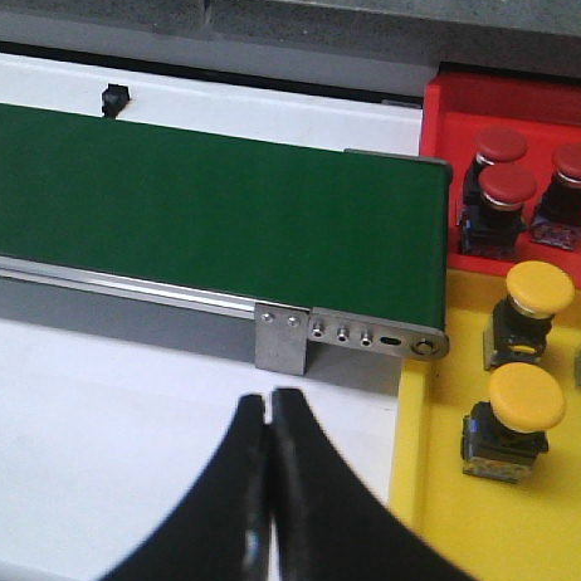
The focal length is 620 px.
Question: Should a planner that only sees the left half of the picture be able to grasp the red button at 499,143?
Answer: No.

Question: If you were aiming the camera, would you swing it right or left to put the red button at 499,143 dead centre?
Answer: Right.

